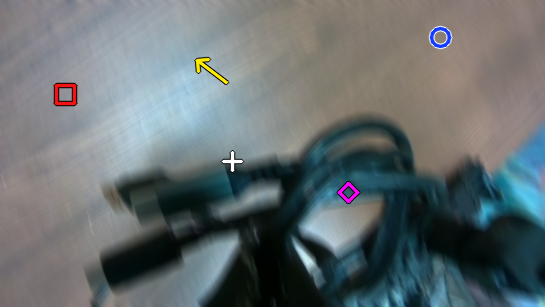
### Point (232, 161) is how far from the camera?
13.8 inches

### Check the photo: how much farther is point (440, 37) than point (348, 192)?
13.9 inches

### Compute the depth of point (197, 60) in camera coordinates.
13.2 inches

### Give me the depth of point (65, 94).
11.6 inches

